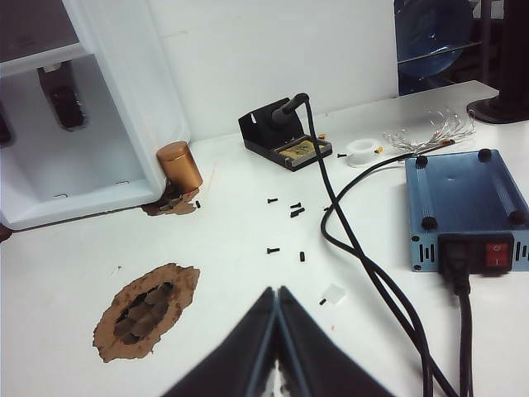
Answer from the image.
With the blue power box located at (467, 203) as the destination, does the tape roll travel closer to the camera or farther from the camera?

closer

Taking the blue power box located at (467, 203) as reference, does the tape roll lie to the right or left of it in the picture?

left

Estimate the width of the tape roll: is it below 0.8 inches? Answer yes or no.

no

